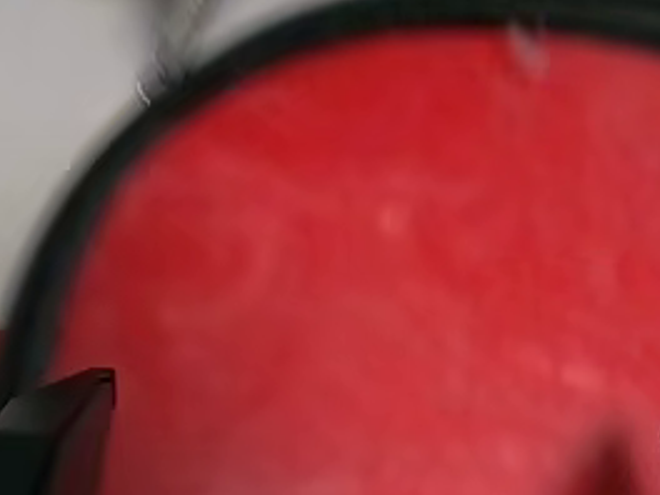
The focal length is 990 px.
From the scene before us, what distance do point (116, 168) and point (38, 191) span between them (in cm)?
3.5

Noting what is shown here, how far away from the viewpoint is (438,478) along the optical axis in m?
0.131

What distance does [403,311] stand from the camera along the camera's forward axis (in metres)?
0.142

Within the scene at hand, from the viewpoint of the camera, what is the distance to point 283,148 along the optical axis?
0.490 feet

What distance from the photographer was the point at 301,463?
0.131 metres

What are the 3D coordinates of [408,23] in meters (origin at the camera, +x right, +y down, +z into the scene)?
(0.012, -0.035, 0.162)

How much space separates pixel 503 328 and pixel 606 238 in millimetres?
22

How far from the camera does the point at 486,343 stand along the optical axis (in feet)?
0.462

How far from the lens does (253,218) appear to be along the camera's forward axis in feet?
0.473

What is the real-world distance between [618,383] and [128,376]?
0.225 feet

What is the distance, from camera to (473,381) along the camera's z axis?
0.453 ft

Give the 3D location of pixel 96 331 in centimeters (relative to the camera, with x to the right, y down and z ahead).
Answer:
(-3.2, 1.2, 13.5)

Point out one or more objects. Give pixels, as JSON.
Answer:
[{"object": "little metal link", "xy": [181, 23]}]

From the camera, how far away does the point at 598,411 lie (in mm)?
138
